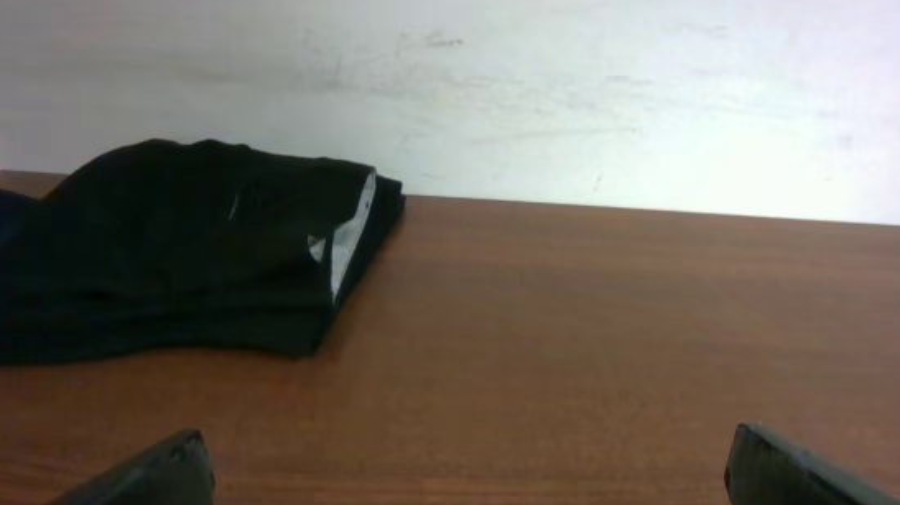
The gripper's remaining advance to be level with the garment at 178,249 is 29.3 centimetres.
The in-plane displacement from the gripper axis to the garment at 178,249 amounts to 22.3 centimetres left and 9.1 centimetres down.
